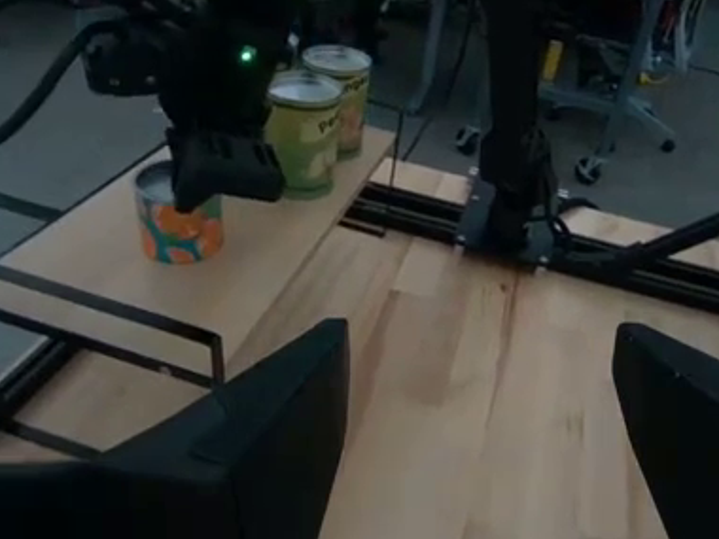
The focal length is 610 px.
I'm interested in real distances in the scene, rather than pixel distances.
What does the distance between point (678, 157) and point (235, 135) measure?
316.2cm

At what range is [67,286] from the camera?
424 mm

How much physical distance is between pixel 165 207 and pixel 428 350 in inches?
12.24

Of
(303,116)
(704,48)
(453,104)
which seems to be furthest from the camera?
(704,48)

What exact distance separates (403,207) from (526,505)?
44.5 centimetres

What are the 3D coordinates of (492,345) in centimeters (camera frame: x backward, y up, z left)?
(-66.1, -8.2, -14.7)

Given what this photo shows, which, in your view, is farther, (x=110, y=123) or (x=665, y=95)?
(x=665, y=95)

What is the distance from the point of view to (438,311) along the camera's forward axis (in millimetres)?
699

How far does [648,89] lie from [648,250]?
3558 millimetres

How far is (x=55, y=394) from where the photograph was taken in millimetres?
577

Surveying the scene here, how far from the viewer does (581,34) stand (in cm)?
292.5

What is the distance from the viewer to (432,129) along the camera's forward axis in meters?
2.954

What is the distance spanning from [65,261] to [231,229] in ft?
0.410

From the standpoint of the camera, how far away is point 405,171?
929mm

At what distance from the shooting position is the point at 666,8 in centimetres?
280.0

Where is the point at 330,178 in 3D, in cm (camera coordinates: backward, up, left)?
(-58.8, 8.7, 2.6)

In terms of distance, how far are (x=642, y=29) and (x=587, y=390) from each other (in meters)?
2.531

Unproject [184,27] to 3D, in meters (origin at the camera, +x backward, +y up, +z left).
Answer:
(-0.362, 0.140, 0.099)

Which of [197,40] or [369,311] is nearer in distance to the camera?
[197,40]

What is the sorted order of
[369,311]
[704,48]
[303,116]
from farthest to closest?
1. [704,48]
2. [369,311]
3. [303,116]

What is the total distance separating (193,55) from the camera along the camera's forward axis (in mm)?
371

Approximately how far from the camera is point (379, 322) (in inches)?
26.60

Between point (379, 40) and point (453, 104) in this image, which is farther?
point (379, 40)
